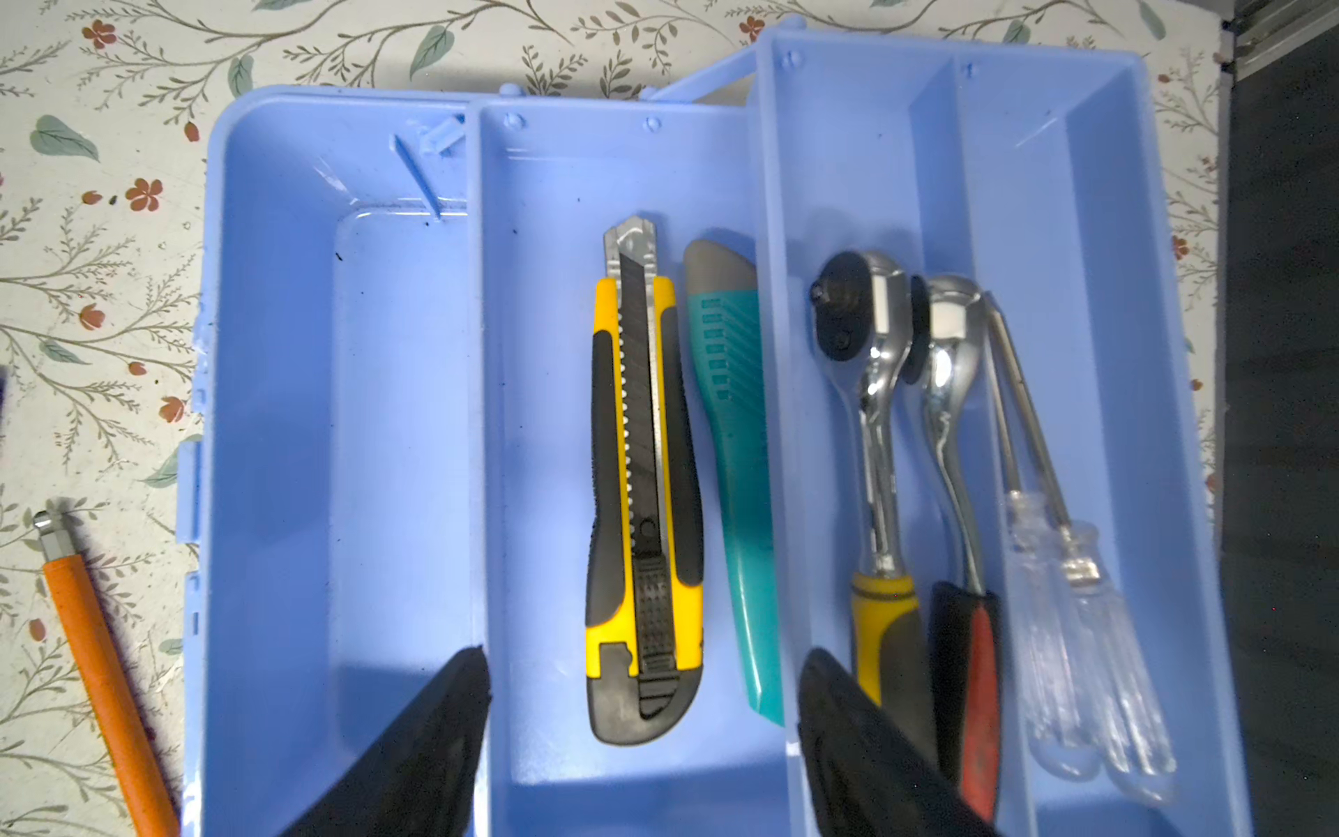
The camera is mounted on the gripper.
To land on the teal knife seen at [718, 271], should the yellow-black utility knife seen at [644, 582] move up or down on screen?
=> up
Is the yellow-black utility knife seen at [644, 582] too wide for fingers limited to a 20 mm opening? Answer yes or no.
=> Yes
